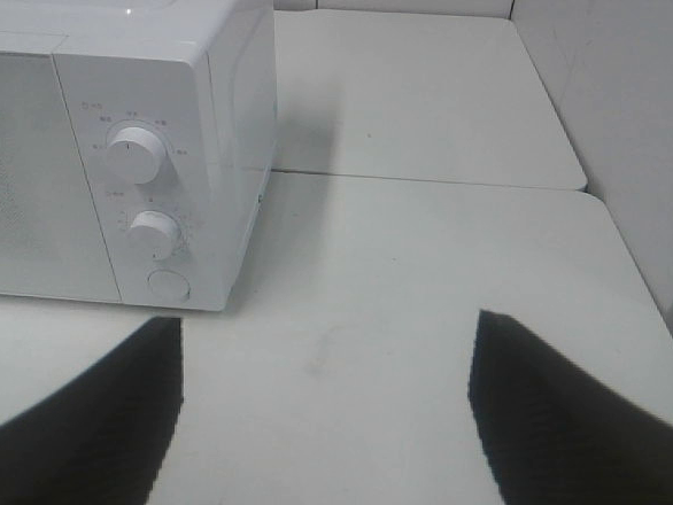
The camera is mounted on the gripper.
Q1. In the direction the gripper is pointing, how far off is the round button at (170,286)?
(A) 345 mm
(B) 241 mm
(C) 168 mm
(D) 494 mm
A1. A

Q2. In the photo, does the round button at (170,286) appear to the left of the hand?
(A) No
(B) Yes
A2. B

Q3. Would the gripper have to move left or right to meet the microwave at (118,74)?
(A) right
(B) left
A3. B

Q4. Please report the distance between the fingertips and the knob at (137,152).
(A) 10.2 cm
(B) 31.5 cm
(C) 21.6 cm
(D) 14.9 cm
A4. B

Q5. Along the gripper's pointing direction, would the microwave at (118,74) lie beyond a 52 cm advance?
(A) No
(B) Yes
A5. A

